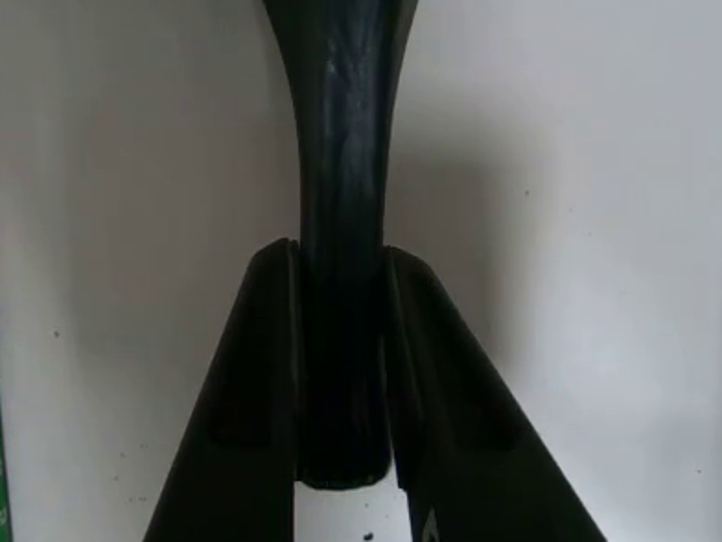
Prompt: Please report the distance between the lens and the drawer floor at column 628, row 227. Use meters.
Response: 0.141 meters, roughly.

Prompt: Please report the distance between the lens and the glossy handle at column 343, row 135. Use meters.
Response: 0.104 meters, roughly.

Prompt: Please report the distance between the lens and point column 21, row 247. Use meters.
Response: 0.124 meters, roughly.

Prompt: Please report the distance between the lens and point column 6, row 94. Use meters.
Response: 0.123 meters, roughly.

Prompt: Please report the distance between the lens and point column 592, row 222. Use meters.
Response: 0.140 meters, roughly.

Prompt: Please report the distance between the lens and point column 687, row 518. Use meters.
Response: 0.148 meters, roughly.

